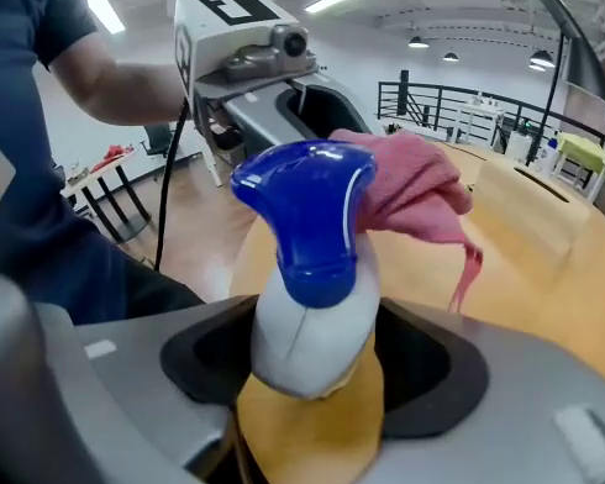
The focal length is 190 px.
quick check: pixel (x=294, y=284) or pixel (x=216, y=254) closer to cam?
pixel (x=294, y=284)

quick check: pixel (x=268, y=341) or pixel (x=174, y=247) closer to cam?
pixel (x=268, y=341)

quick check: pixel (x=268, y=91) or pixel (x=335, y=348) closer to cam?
pixel (x=335, y=348)

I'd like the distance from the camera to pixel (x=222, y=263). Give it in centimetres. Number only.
139.2

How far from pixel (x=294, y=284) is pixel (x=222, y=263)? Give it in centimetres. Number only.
146.2

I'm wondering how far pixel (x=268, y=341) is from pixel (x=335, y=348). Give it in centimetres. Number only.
2.9

